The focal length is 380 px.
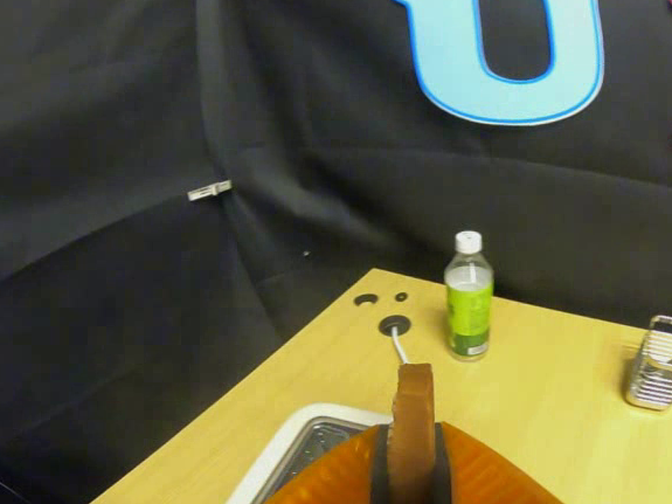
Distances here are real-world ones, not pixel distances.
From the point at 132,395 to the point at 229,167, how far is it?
1.960 ft

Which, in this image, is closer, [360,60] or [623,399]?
[623,399]

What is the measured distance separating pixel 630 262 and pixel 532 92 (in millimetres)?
342

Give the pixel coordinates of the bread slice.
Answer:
(414, 425)

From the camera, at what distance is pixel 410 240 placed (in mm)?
732

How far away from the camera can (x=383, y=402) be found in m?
0.459

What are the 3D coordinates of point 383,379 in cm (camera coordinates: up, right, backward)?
(-20.2, 6.1, -50.2)

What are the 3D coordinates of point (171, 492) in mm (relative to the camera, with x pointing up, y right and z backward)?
(-334, -233, -360)

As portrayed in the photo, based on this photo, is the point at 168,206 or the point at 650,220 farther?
the point at 168,206

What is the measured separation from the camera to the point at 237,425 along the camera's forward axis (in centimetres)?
46.5

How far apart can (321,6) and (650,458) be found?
0.950 meters

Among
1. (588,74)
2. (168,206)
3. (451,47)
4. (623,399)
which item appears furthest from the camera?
(168,206)

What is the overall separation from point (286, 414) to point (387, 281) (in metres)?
0.383

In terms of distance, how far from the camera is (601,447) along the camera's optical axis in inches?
11.98

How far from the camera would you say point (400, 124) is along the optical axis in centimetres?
62.3

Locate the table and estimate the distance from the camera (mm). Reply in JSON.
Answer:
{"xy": [569, 448], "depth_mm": 319}

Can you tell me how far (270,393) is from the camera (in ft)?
1.695

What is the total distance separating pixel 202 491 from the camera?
36.1 centimetres

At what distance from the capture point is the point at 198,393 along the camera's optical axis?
0.788m
